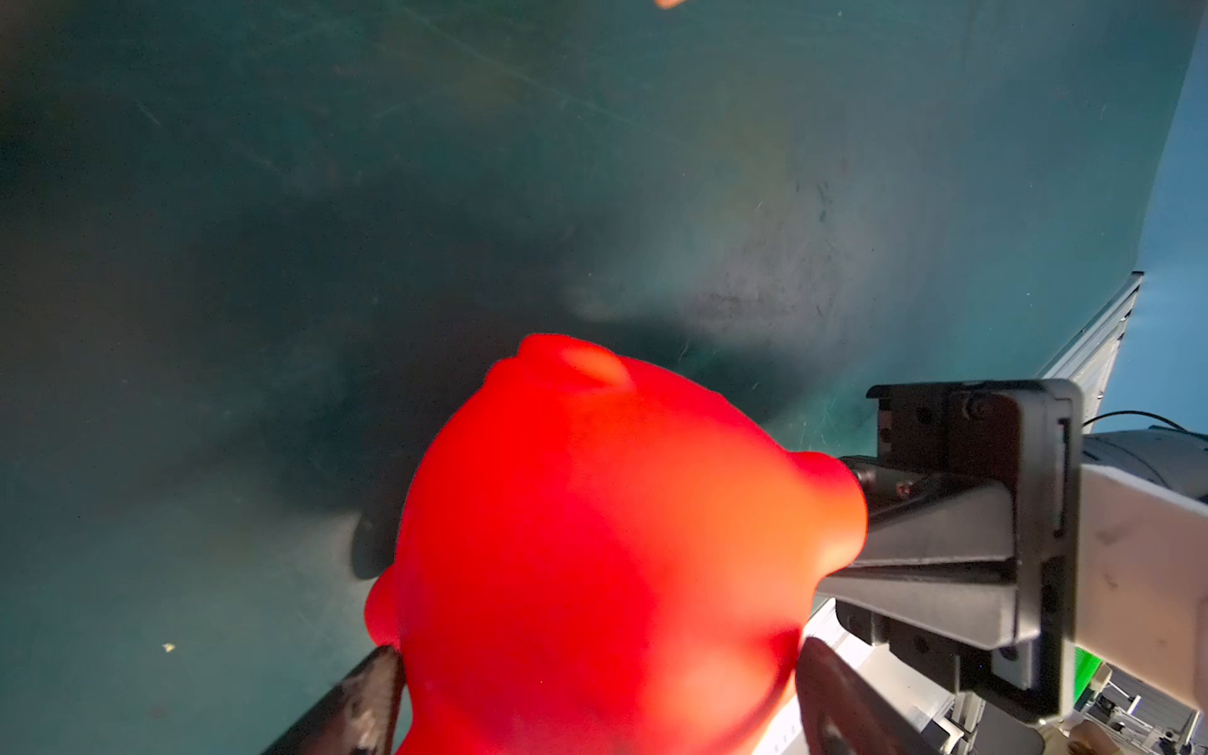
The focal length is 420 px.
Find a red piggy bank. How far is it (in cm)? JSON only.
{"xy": [623, 543], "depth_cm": 8.3}
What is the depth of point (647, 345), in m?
0.17
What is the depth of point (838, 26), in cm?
16.6
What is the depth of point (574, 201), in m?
0.14
